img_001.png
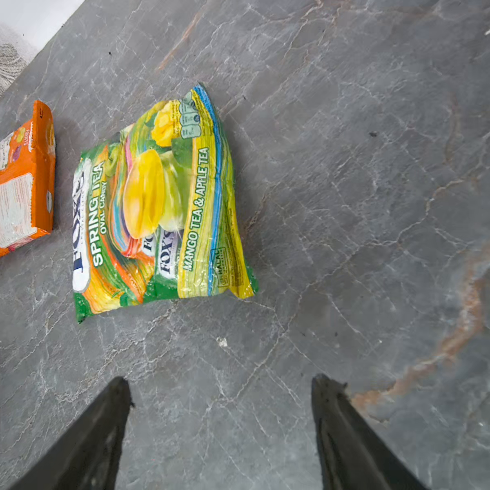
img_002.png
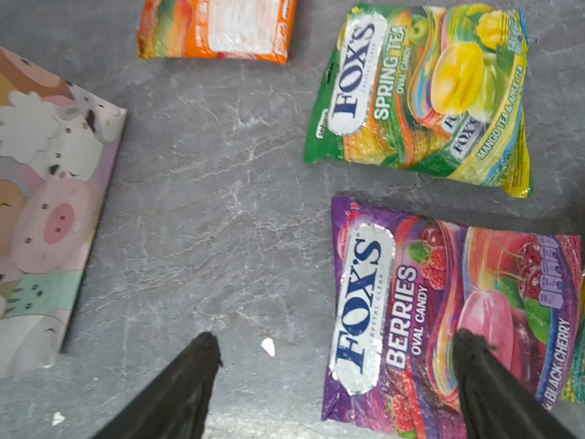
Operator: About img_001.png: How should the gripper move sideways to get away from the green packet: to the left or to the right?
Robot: right
